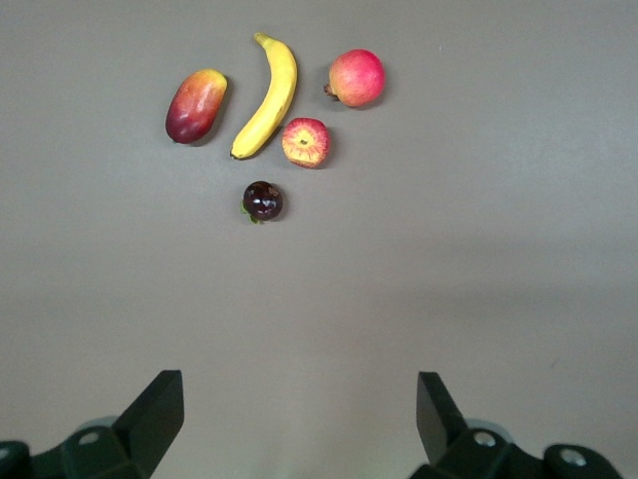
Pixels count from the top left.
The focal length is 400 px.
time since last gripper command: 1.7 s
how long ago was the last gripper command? 1.7 s
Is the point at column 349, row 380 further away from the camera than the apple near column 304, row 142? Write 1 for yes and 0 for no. 1
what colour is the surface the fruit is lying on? The surface is grey.
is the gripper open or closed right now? open
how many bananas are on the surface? There is one banana.
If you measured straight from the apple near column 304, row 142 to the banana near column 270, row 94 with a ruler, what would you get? Approximately 9.3 cm.
